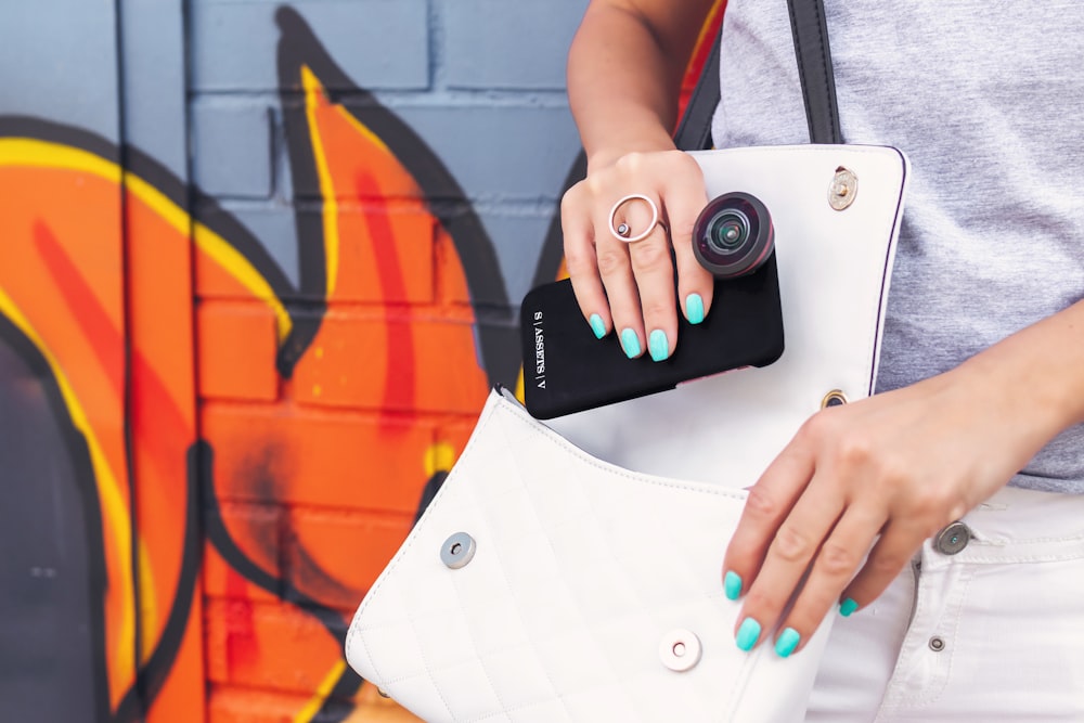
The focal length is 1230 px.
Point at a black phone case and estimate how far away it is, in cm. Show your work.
Location: (623, 377)
Edges: (524, 369), (782, 321)
Span in pixels = sqrt((782 - 524)^2 + (369 - 321)^2) = 262 px
Actual span: about 13.8 cm
Depth = focal length * actual span / span in pixels = 1230 * 13.8 / 262 = 64.8 cm
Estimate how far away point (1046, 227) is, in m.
0.645
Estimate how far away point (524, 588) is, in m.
0.650
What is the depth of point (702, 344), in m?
0.623
